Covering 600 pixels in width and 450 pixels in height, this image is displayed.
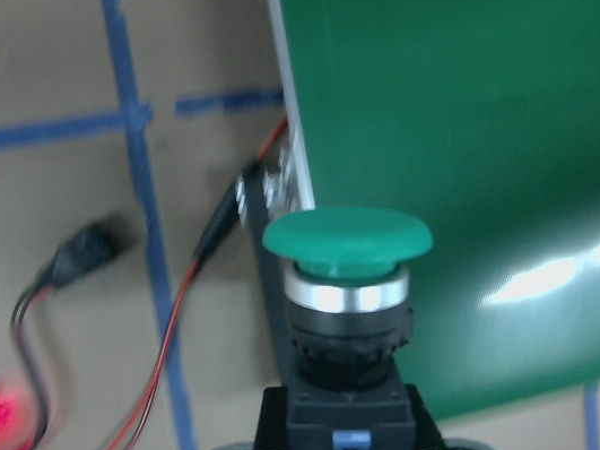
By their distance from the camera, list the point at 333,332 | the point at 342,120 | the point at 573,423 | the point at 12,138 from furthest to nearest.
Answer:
1. the point at 573,423
2. the point at 12,138
3. the point at 342,120
4. the point at 333,332

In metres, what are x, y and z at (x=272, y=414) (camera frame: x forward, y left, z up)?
(0.139, 0.007, -0.050)

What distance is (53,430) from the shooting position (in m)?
0.271

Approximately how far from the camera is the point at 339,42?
20.6cm

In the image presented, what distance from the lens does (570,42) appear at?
219mm

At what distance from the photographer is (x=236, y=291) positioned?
28.0 cm

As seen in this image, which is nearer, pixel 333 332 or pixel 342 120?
pixel 333 332

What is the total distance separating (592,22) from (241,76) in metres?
0.162

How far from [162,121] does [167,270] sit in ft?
0.253

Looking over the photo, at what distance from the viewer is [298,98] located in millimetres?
205

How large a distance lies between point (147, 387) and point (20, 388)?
0.063m

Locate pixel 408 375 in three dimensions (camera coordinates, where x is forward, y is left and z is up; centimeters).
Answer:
(22.1, -4.6, -6.4)

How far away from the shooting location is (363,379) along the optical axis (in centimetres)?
12.4

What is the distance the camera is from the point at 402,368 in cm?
22.0

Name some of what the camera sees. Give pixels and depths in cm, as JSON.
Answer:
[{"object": "green button", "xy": [346, 295], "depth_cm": 11.7}]

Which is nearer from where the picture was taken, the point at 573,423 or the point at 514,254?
the point at 514,254

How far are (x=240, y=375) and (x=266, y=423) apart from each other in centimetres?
15.5

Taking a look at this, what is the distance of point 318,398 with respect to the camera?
12.2cm
